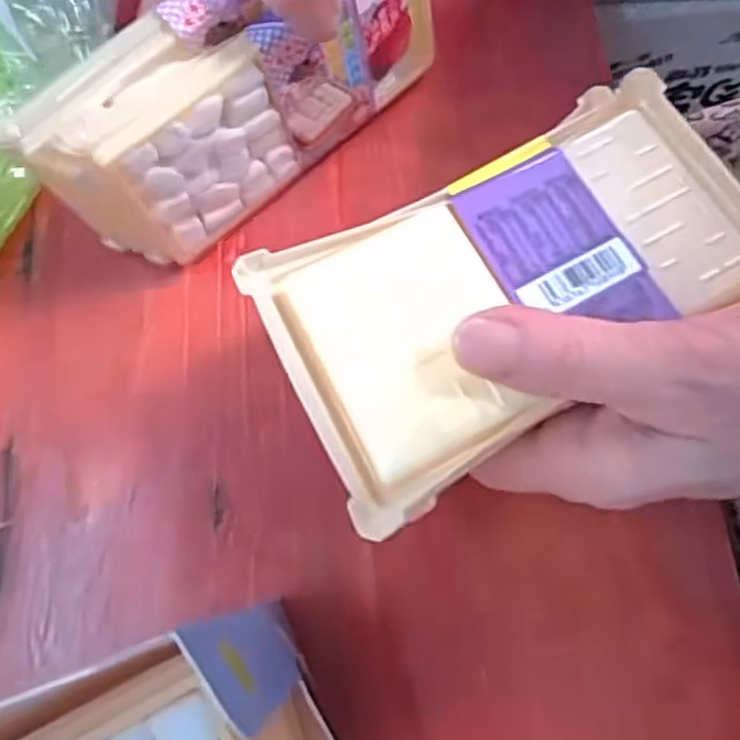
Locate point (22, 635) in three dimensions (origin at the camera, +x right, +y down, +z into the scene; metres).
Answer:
(-0.105, 0.077, 0.252)

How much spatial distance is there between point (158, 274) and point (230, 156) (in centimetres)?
5.9

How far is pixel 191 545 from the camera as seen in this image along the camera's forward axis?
259mm

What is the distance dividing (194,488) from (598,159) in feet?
0.548

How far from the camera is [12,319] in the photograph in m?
0.278

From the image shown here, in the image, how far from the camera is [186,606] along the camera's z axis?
0.253 metres

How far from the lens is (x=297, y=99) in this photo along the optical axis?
0.782ft

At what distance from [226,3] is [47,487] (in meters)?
0.169

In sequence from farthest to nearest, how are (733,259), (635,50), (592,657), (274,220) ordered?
1. (635,50)
2. (274,220)
3. (592,657)
4. (733,259)

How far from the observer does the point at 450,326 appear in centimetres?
20.1

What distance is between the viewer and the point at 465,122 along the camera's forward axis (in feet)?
0.946

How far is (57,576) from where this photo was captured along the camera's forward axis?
0.847 feet

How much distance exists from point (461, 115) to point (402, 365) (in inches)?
5.40

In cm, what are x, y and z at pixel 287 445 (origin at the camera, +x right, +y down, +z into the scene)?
(-2.7, 2.2, 26.7)

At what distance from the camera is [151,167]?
22.2 centimetres

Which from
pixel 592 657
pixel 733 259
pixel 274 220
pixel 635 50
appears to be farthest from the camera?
pixel 635 50

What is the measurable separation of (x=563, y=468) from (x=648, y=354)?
4.1 cm

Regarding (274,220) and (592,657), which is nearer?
(592,657)

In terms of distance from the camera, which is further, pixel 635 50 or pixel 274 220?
pixel 635 50

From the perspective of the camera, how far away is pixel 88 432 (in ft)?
0.889

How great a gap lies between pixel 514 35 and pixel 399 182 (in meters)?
0.084

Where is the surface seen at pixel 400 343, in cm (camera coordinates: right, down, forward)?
(0.8, -0.9, 20.1)
